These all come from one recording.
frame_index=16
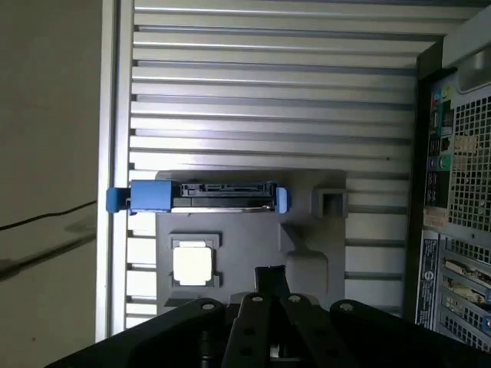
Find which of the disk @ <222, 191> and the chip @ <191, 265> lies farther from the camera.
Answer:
The chip.
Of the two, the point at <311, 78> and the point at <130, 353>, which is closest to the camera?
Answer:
The point at <130, 353>.
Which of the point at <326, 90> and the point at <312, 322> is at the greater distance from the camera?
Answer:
The point at <326, 90>.
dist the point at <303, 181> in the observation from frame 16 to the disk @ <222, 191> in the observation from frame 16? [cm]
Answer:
16.3 cm.
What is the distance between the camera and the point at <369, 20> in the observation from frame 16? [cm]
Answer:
34.0 cm.
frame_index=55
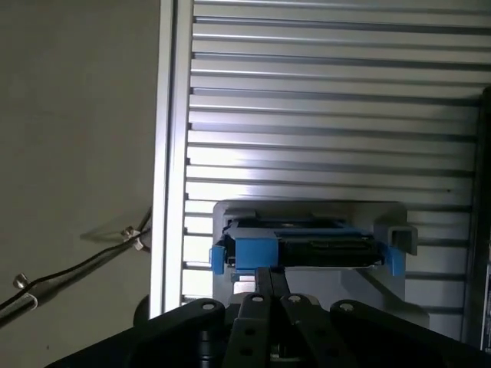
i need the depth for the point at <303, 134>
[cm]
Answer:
34.0 cm.
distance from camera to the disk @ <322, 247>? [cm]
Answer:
19.4 cm.
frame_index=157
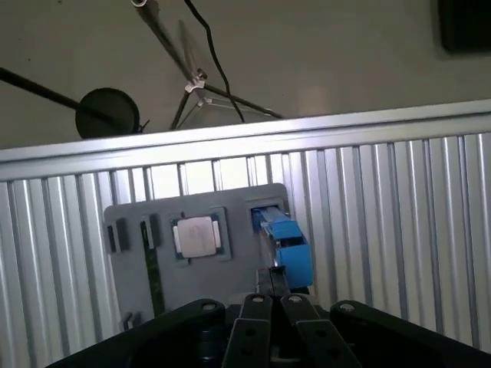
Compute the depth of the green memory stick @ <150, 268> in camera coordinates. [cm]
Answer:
32.0 cm.
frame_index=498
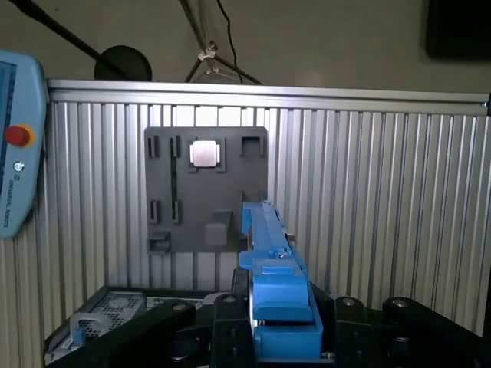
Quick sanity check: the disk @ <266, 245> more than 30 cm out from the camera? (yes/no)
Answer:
No.
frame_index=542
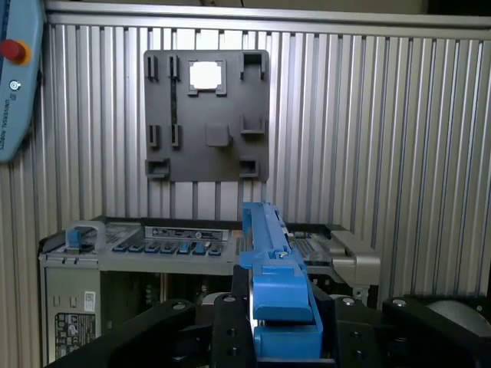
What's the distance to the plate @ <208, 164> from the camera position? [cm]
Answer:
51.3 cm.
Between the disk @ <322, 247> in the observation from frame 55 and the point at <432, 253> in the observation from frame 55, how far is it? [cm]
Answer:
22.2 cm.
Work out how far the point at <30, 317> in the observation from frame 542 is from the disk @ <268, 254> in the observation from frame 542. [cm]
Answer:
60.8 cm.
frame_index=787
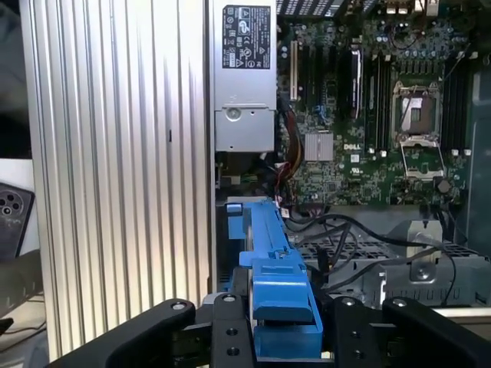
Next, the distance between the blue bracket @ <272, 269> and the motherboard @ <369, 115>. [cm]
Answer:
42.3 cm.
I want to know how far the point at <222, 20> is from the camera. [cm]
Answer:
31.5 cm.
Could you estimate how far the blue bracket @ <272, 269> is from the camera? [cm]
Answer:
12.2 cm.
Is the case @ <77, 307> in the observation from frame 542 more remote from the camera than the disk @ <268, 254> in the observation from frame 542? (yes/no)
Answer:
Yes.
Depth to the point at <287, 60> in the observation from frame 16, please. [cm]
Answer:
34.4 cm.
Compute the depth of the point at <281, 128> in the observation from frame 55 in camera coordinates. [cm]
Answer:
34.1 cm.
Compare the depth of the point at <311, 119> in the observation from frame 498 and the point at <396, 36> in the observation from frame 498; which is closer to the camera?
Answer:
The point at <311, 119> in the observation from frame 498.
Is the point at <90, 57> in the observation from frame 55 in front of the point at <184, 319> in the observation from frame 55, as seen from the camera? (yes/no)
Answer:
No.
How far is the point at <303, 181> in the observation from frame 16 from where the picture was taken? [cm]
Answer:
34.2 cm.
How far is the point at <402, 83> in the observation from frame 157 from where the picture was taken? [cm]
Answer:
115.2 cm.
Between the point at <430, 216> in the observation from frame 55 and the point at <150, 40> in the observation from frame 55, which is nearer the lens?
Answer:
The point at <430, 216> in the observation from frame 55.
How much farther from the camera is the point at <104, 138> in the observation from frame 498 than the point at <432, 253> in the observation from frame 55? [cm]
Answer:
17.6 cm.
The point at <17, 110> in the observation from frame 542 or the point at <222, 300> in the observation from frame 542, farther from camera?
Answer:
The point at <17, 110> in the observation from frame 542.
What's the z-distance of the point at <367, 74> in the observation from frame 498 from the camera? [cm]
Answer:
131.2 cm.
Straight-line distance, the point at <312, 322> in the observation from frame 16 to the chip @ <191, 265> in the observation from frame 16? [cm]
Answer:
26.1 cm.
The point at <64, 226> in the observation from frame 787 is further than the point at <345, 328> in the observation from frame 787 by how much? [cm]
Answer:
41.7 cm.
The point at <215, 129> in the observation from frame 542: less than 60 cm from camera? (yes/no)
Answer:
Yes.
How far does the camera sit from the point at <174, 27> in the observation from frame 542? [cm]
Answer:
50.0 cm.
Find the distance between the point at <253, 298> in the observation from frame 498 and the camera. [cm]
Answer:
11.3 cm.
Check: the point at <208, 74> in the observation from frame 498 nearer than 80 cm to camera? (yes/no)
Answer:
No.
